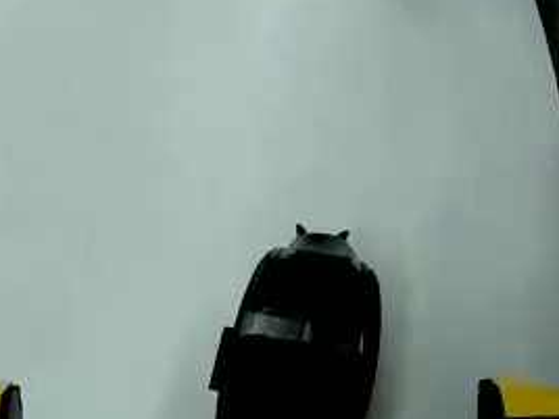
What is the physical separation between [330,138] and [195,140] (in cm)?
7.4

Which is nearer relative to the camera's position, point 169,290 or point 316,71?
point 169,290

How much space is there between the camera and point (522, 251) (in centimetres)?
20.3

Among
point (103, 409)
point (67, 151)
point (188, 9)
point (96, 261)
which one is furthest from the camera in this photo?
point (188, 9)

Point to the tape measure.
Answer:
(297, 363)

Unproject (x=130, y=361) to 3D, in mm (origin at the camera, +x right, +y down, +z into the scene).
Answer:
(-70, 73, 193)

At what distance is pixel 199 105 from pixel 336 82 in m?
0.081

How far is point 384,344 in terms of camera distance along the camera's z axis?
0.627 ft

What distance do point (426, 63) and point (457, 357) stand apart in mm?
172

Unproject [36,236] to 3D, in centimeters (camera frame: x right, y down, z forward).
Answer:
(-13.5, 1.7, 22.1)

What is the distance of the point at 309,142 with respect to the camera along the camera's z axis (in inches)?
9.21

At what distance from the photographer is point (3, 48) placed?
11.22 inches

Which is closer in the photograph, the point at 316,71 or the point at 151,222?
the point at 151,222

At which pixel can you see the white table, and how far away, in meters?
(111,61), 0.267 meters

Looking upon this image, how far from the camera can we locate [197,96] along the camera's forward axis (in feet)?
0.822

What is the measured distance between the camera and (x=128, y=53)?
269 mm

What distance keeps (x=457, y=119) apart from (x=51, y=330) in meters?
0.249

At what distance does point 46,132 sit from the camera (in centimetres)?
24.8

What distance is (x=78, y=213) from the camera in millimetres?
225
